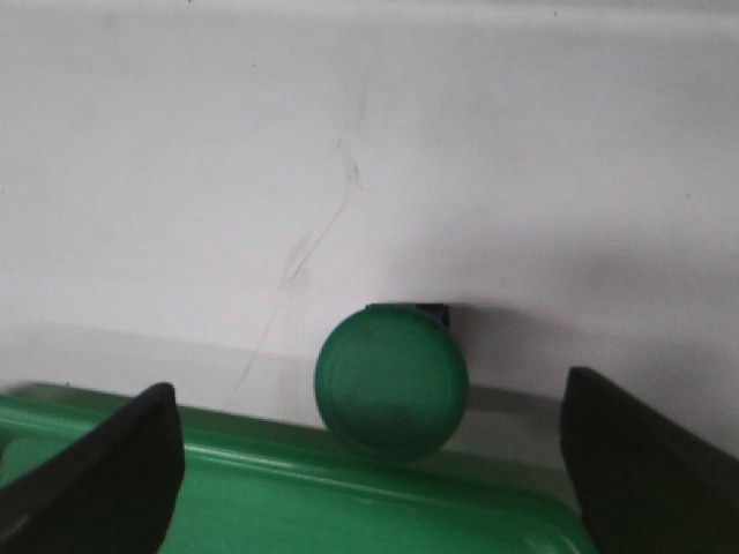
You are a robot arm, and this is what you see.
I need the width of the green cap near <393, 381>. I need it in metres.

about 0.039 metres

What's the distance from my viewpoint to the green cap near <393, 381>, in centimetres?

about 14.2 centimetres

